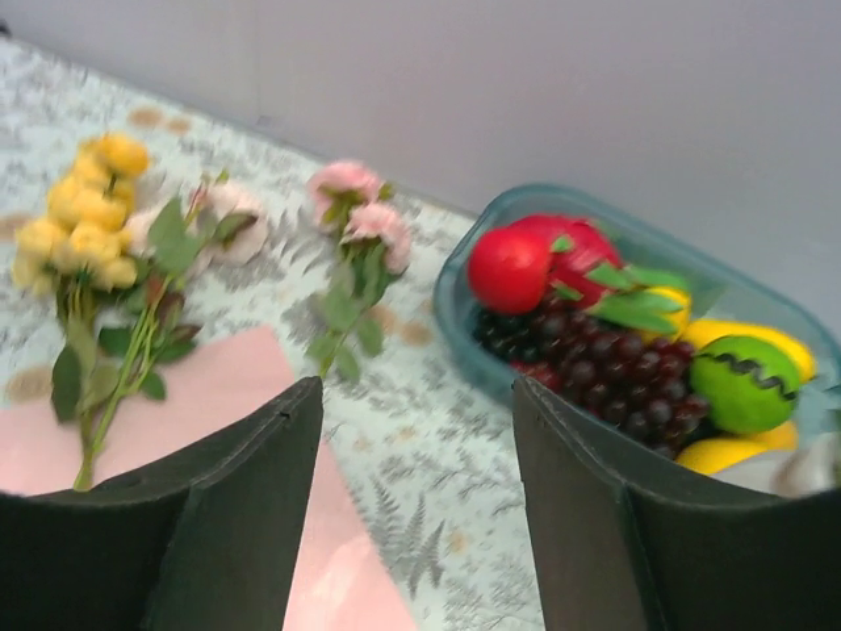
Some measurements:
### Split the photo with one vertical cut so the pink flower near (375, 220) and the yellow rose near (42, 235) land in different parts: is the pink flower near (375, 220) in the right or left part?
right

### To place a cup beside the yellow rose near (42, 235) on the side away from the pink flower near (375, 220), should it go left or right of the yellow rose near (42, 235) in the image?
left

